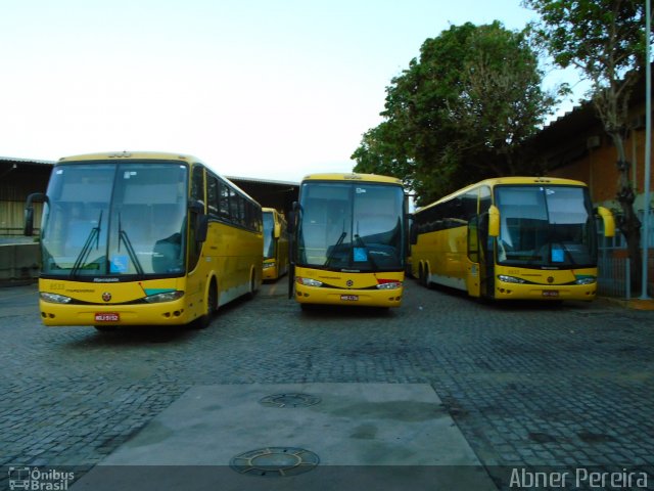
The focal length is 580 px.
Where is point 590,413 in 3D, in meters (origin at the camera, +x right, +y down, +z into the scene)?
(2.50, 1.60, 5.51)

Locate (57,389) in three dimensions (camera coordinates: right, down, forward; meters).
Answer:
(-3.14, 1.67, 6.75)

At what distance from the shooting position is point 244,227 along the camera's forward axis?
54.3 ft

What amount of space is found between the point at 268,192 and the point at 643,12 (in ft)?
121

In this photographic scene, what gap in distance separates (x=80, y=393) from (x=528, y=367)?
5572mm

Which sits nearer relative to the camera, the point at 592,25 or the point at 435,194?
the point at 592,25

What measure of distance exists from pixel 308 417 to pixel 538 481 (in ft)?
7.10

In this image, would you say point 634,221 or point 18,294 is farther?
point 18,294

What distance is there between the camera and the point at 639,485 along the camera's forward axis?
3.87 metres

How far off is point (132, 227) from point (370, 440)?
6.11 m

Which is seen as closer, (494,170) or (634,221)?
(634,221)

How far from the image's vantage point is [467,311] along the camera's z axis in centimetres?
1448

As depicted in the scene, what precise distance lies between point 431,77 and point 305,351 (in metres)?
18.8

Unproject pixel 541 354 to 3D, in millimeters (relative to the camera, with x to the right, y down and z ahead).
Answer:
(3180, 1617, 8609)

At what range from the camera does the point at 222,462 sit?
429 cm

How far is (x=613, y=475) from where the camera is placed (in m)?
4.04

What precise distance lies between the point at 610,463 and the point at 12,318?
13553 millimetres

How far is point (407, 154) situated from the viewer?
26.7 metres

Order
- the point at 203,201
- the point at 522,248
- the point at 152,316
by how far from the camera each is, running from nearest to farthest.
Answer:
the point at 152,316
the point at 203,201
the point at 522,248

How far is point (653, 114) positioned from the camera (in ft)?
61.8

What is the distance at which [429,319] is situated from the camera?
1281 centimetres

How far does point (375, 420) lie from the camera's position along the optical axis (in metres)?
5.29

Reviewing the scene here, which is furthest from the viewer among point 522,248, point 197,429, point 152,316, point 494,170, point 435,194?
point 435,194
